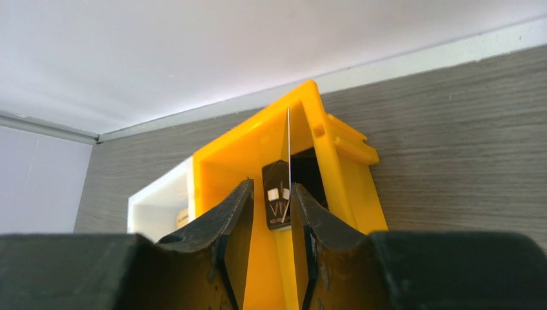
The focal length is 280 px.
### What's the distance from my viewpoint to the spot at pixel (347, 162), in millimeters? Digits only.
166

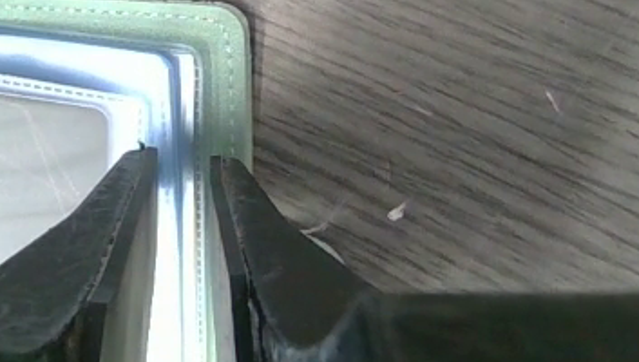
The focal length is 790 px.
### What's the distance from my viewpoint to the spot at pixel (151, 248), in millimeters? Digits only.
148

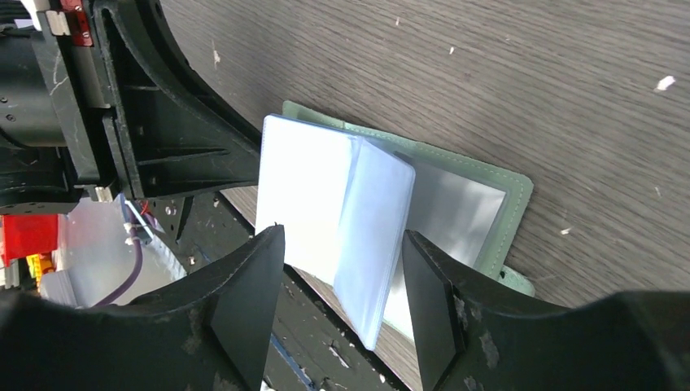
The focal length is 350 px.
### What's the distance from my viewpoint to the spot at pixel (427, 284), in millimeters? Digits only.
102

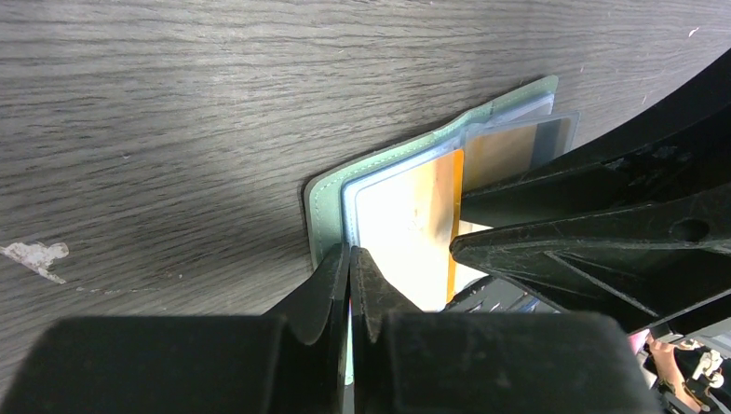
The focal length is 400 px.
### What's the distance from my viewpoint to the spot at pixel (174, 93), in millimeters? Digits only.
92

